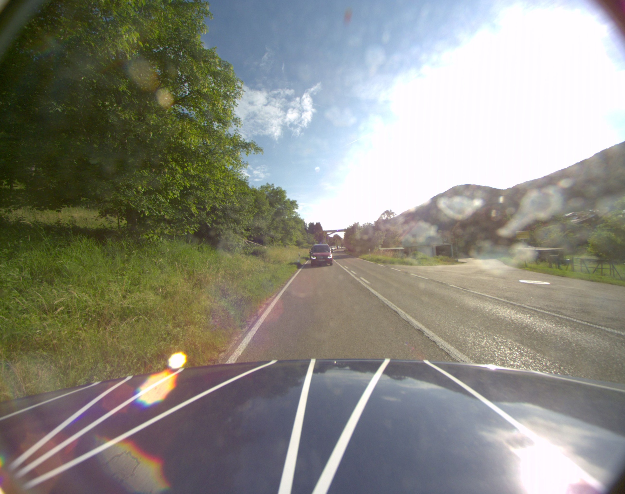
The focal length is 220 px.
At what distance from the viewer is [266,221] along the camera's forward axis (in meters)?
29.8

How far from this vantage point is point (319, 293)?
771 cm

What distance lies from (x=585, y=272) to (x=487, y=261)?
12.7 metres

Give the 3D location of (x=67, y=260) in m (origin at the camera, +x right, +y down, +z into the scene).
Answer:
(-6.00, 0.27, 5.34)

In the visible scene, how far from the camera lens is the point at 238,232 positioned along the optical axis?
15.6 metres

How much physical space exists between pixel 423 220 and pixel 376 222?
58.9ft

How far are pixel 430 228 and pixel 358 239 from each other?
63.0ft

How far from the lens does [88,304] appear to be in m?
4.43

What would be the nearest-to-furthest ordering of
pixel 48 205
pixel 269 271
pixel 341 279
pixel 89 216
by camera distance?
1. pixel 48 205
2. pixel 341 279
3. pixel 269 271
4. pixel 89 216

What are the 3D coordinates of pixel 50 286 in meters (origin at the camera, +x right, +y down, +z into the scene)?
(-5.47, 0.76, 4.57)

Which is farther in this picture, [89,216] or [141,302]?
[89,216]

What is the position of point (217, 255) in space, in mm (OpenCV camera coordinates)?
(-5538, 355, 12631)

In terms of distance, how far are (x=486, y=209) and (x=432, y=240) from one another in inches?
464

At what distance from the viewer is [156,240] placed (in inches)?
354

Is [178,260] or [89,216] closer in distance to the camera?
[178,260]

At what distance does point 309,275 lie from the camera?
12.8 m

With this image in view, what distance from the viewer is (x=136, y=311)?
4.47 m

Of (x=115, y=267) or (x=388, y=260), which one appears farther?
(x=388, y=260)

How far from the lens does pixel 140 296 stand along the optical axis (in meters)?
5.47

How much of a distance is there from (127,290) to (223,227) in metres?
7.96

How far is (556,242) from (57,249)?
6290 cm

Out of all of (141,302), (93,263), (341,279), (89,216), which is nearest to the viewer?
(141,302)

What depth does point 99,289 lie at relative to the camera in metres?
5.07
